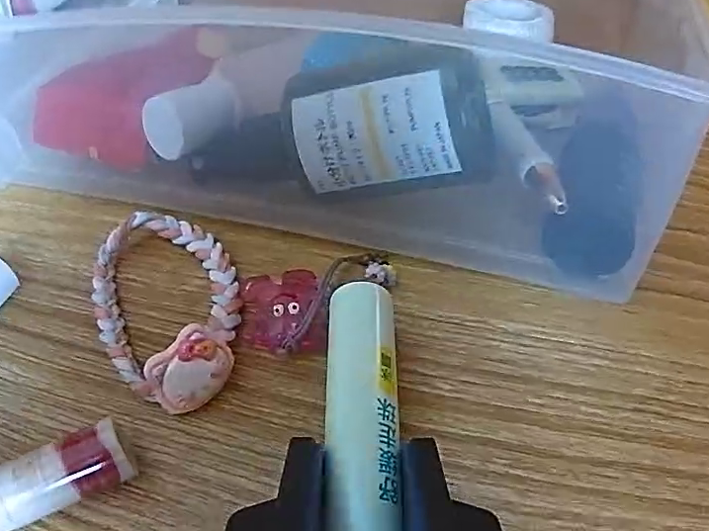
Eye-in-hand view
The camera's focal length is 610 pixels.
Operator: If a pan meant to centre the pink charm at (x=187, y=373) went the wrong way, which edge of the view would the pink charm drift toward, right or left?
Robot: left
Operator: For a narrow frame that holds only half the photo, left or right, which half should go in so the pink charm is included?
Robot: left
